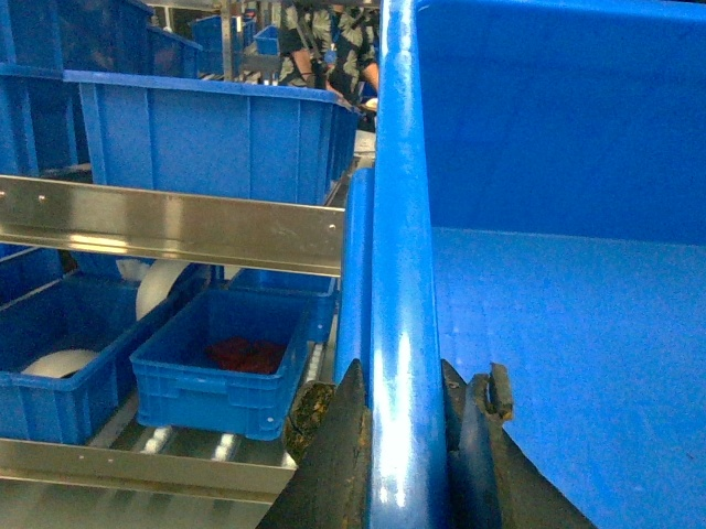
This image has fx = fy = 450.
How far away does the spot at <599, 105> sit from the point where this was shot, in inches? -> 9.2 in.
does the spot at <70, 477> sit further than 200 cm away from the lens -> No.
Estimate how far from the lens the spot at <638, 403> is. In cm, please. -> 26.0 cm.
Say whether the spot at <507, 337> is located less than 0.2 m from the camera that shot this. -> No.
